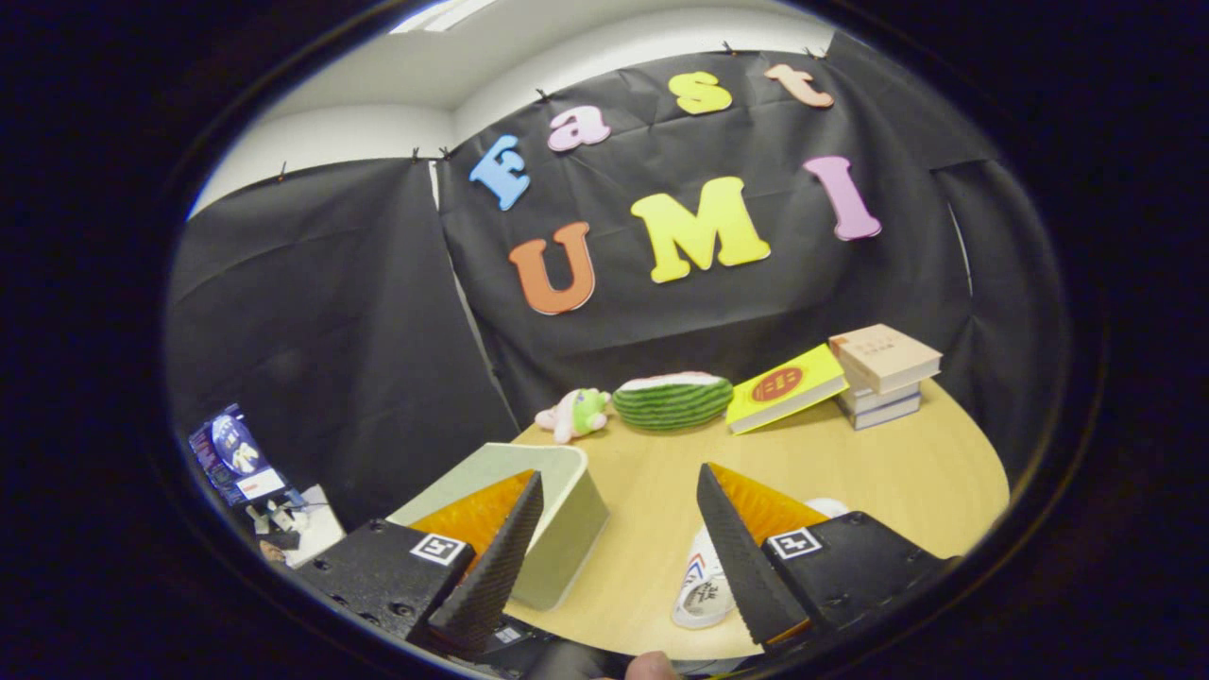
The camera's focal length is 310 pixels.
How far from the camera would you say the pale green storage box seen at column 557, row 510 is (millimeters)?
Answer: roughly 334 mm
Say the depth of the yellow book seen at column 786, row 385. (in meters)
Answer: roughly 0.59 m
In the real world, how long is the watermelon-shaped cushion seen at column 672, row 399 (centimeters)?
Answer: roughly 29 cm
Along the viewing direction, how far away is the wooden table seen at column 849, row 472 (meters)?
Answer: roughly 0.35 m
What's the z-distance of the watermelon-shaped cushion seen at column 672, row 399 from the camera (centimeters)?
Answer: roughly 66 cm
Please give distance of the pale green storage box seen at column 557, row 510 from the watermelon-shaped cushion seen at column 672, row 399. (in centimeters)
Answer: roughly 40 cm
